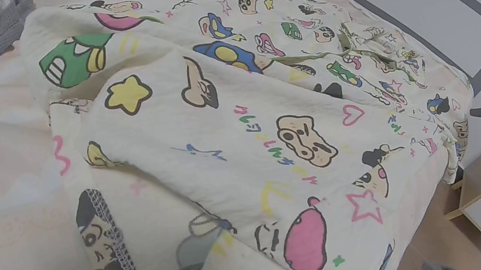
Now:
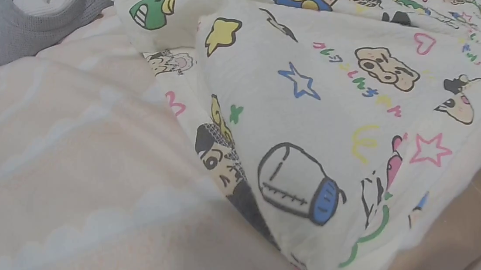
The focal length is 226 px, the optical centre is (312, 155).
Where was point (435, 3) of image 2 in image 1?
[367, 71]
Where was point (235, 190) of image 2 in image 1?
moved
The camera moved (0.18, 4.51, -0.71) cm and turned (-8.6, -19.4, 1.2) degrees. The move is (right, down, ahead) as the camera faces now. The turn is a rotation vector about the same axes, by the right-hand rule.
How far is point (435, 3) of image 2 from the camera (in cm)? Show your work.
Same point in image 1: (367, 71)
Lens distortion: too large to triangulate
Estimated depth ≈ 25.0 cm
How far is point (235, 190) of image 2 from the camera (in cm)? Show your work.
Same point in image 1: it moved, so can't triangulate
Estimated depth ≈ 9.4 cm
